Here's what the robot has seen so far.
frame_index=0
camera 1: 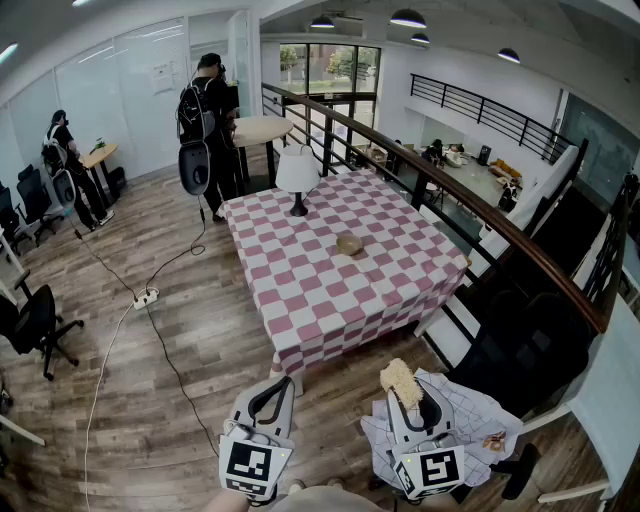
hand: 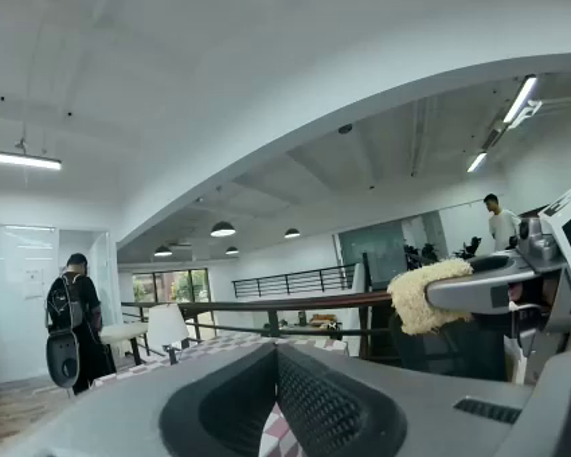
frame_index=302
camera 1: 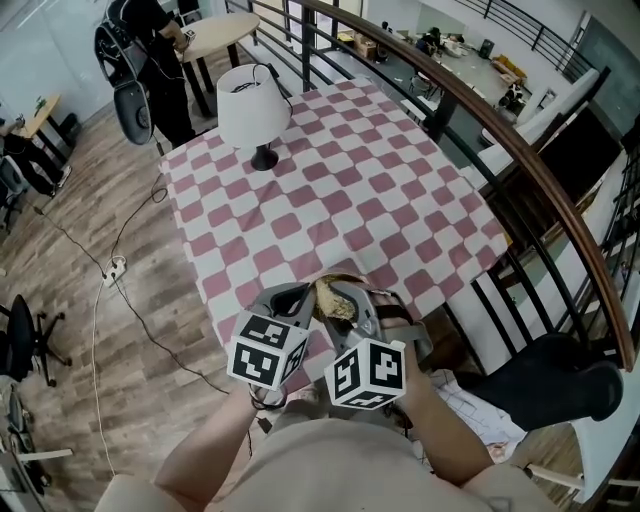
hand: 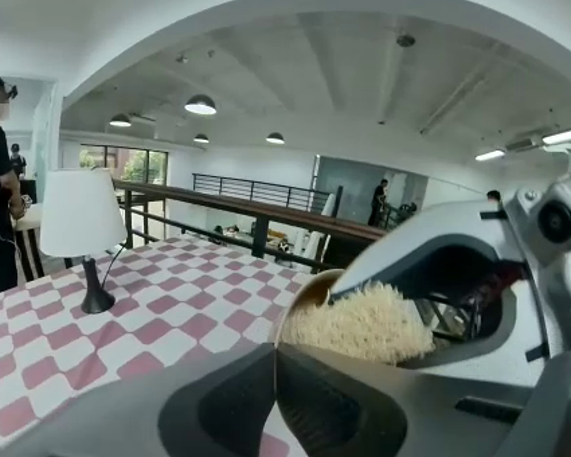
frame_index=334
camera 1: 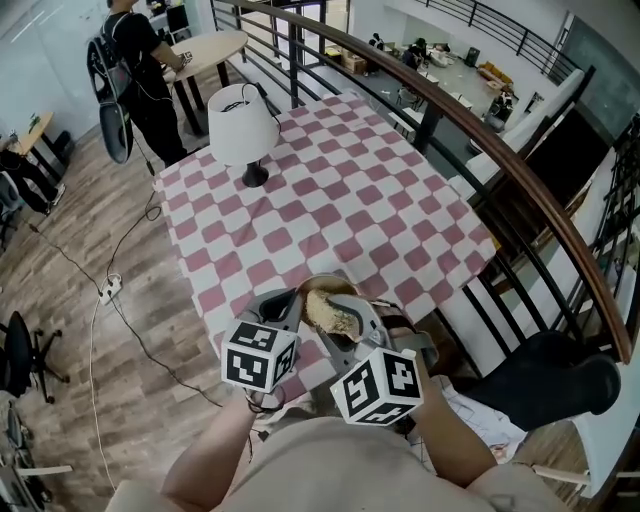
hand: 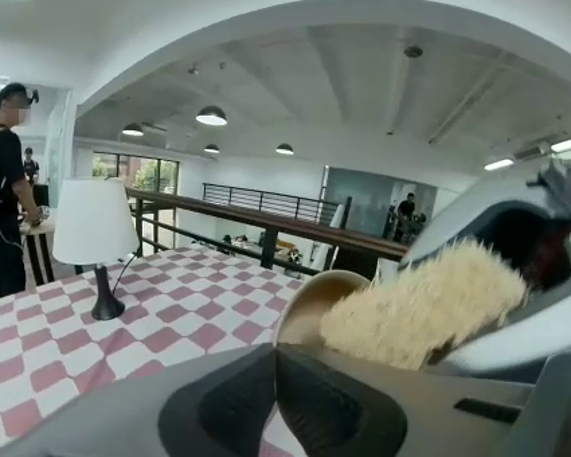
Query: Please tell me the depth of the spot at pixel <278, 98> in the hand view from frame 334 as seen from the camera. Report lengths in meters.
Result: 4.41
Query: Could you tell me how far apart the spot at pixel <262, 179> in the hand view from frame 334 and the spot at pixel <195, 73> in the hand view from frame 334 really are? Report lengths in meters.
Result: 4.21
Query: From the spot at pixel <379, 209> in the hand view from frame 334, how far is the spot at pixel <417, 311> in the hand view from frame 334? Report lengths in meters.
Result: 6.42
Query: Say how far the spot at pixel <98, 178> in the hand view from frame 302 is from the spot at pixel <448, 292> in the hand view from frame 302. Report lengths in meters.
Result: 0.57
